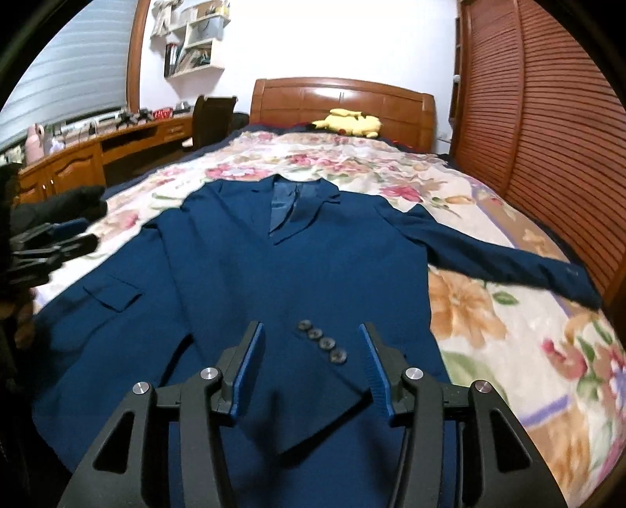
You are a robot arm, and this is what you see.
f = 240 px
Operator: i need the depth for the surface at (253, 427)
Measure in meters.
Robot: 0.121 meters or so.
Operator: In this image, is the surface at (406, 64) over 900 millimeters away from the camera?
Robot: yes
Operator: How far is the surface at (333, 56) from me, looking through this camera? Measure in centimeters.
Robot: Approximately 142.9 centimeters.
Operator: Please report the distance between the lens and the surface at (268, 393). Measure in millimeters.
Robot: Somewhere near 141 millimeters.
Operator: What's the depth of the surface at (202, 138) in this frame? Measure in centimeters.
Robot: Close to 126.4 centimeters.
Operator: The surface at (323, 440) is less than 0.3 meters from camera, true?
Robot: yes
